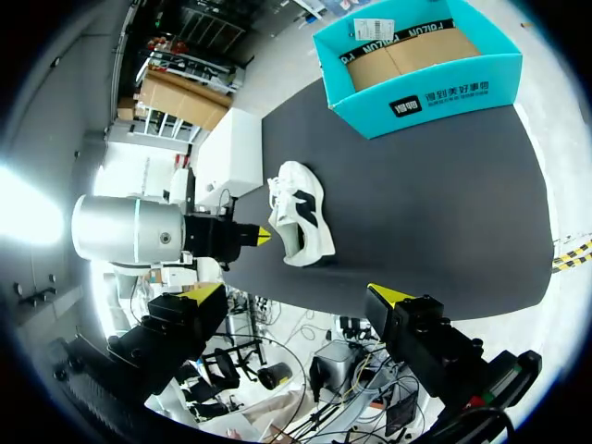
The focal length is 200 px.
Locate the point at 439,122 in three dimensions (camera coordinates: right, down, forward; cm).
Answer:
(29.6, -19.9, 29.1)

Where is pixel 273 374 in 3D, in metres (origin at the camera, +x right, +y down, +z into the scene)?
(-0.233, 1.498, 1.434)

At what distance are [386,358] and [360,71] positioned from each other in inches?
52.43

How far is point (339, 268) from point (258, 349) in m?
2.04

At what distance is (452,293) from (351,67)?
0.62m

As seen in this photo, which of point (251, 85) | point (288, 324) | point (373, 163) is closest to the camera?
point (373, 163)

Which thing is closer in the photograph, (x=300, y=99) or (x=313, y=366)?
(x=300, y=99)

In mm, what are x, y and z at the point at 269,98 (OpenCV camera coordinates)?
(-358, -1531, 2152)

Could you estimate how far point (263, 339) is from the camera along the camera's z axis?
6.209ft

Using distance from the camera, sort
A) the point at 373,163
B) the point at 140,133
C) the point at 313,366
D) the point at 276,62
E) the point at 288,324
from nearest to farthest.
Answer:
the point at 373,163
the point at 313,366
the point at 288,324
the point at 276,62
the point at 140,133

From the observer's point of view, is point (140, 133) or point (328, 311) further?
point (140, 133)

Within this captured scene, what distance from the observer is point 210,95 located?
2.75 m

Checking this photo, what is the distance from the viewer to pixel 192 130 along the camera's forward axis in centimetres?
446.6

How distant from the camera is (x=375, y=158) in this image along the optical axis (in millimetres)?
403

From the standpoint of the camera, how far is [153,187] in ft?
12.87

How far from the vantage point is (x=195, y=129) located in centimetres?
429.3

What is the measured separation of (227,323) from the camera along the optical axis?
181.5 cm

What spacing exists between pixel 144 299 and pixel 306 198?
1880 millimetres

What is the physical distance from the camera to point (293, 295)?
21.97 inches

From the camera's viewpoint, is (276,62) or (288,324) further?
(276,62)

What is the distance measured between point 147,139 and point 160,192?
5.152 feet

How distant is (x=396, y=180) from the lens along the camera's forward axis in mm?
368

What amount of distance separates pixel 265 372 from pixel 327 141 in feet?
6.55
